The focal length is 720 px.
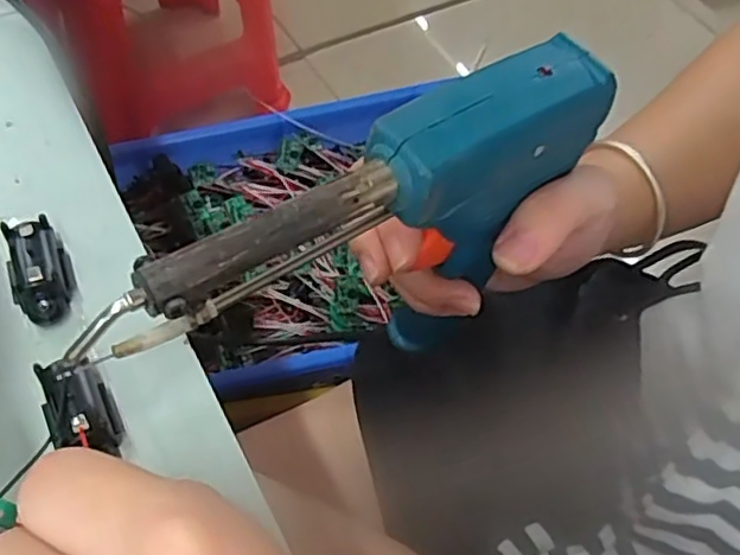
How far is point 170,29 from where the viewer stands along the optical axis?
1.409m

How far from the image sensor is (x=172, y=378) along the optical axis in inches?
8.00

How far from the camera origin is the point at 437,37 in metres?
1.797

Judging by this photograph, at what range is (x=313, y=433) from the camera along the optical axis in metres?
0.392

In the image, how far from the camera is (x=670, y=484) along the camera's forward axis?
23.3cm

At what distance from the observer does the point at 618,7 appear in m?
1.810

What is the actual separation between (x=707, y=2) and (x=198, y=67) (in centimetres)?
117.4

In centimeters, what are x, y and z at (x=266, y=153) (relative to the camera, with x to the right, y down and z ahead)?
(-9.8, -10.9, 65.1)

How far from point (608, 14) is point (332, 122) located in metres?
1.373

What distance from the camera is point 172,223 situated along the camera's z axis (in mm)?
600

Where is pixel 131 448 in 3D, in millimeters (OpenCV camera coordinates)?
(-69, 49, 194)

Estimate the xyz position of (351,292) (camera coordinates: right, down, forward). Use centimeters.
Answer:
(-1.9, 1.3, 56.4)

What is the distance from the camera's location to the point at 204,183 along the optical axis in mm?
621

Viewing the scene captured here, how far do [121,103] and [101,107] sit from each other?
0.131 ft

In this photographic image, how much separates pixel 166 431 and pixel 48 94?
151mm

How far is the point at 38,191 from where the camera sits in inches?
9.59

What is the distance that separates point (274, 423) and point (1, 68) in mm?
226
